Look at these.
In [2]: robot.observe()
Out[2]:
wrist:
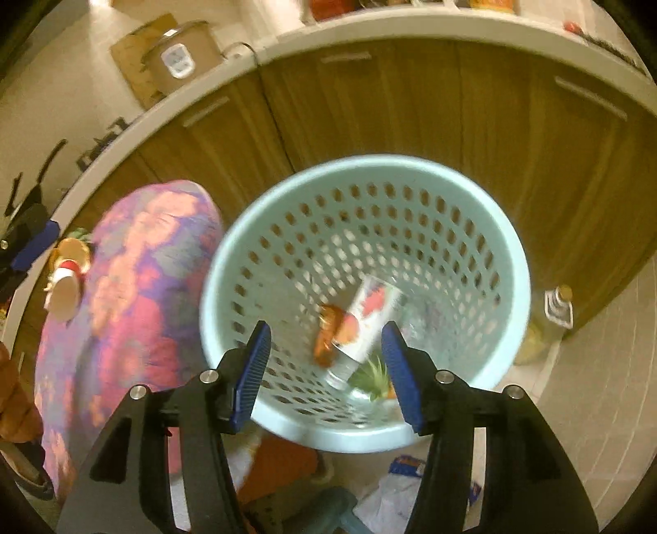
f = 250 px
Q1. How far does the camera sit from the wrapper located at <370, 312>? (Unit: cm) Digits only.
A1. 32.8

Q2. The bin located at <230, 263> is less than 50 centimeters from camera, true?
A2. yes

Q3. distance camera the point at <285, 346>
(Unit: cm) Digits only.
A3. 29.1

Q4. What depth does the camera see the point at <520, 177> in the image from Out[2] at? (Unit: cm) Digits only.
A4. 37.2

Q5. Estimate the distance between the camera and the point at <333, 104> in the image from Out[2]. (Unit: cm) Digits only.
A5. 56.9

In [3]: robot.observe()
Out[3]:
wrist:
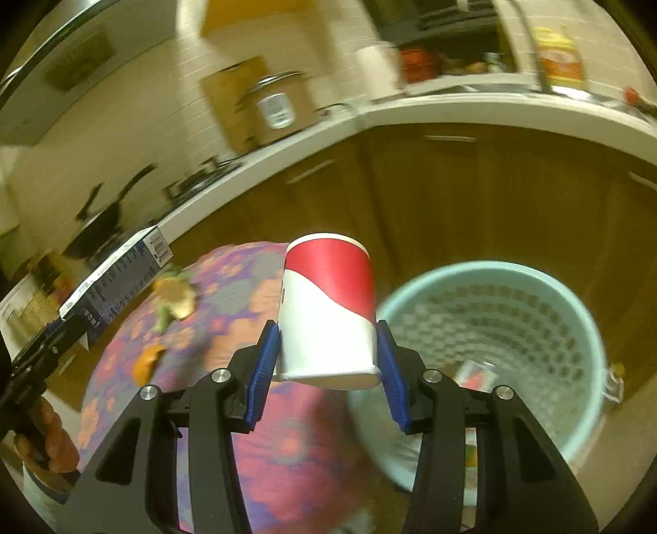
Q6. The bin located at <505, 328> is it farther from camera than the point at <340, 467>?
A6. yes

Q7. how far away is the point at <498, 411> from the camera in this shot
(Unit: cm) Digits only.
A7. 5.4

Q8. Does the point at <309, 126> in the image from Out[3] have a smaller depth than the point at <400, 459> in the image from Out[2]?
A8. no

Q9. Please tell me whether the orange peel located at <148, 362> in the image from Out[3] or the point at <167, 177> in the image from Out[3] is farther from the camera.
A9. point at <167, 177> in the image from Out[3]

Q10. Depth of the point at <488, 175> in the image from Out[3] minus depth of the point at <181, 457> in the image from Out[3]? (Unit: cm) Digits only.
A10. 30.6

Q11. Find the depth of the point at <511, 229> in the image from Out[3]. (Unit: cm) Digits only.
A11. 48.8

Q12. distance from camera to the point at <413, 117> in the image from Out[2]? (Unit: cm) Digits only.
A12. 45.6

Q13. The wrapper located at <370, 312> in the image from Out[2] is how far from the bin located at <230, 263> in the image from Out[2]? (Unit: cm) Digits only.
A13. 18.8

